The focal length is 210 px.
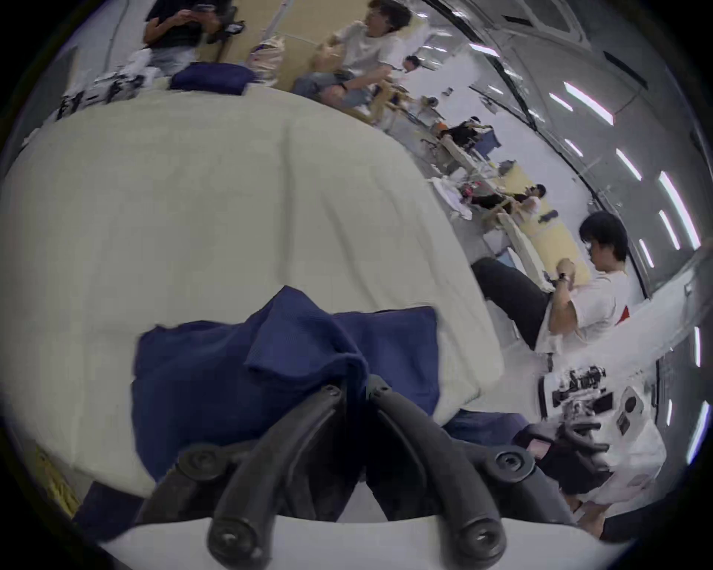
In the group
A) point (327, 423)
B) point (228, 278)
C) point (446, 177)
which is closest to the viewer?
point (327, 423)

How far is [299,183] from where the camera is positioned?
0.370 meters

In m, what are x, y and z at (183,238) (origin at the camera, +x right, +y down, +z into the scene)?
(-0.228, -0.063, 0.212)

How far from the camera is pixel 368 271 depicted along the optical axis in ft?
1.184

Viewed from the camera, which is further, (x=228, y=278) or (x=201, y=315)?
(x=228, y=278)

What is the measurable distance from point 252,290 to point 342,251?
0.535 ft

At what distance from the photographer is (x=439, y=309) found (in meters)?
0.427

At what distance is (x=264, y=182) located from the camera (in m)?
0.325

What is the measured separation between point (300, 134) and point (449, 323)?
24.13 inches

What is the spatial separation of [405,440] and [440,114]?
8.292 metres

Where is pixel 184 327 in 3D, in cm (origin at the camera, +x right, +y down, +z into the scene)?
(-18.5, 4.5, 17.4)

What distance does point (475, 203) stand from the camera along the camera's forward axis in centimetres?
313.5

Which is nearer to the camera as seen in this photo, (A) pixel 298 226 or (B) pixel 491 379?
(A) pixel 298 226

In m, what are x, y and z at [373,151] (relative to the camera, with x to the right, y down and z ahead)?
(0.061, -0.481, 0.658)

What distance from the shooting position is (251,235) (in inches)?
10.65

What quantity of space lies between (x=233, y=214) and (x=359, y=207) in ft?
0.850

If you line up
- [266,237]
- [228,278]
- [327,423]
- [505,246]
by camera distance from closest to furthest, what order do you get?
[327,423] → [228,278] → [266,237] → [505,246]

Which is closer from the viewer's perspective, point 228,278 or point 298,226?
point 228,278

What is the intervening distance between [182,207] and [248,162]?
0.544 ft

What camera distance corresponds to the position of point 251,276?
0.810 ft

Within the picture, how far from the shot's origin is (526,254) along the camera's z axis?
205.9 cm

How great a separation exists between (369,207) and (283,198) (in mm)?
201

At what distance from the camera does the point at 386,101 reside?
223.2 cm
